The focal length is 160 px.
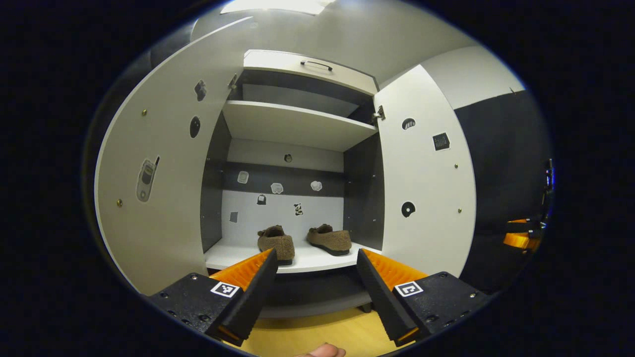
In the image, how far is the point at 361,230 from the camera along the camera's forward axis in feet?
1.636

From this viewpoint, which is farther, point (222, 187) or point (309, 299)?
point (222, 187)

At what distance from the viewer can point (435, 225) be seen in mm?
237

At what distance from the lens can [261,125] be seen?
0.455m

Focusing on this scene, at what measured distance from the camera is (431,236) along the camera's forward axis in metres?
0.240

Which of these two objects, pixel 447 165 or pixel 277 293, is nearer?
pixel 447 165

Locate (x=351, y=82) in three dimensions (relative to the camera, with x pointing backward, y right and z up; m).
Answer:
(-0.445, 0.121, 0.394)

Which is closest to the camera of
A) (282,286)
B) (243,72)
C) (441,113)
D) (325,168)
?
(441,113)

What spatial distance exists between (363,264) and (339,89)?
0.562 metres

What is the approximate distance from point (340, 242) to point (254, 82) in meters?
0.628

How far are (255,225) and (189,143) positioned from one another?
0.426 meters

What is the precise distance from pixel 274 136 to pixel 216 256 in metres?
0.474

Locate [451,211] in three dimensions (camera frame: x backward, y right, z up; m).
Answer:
(-0.209, 0.244, -0.064)

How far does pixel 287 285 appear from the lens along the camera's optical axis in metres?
0.460

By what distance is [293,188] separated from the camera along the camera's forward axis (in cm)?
59.1

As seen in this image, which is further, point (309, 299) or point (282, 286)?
point (282, 286)

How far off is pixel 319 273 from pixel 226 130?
0.731m

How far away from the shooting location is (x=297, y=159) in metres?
0.612

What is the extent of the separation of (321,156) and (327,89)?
0.302 meters

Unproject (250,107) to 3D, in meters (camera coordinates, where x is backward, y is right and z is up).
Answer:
(-0.355, -0.180, 0.224)

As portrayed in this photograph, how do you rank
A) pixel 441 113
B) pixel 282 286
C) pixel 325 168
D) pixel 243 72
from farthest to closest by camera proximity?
1. pixel 325 168
2. pixel 282 286
3. pixel 243 72
4. pixel 441 113

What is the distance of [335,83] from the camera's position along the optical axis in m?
0.433

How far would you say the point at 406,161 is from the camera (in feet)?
1.099
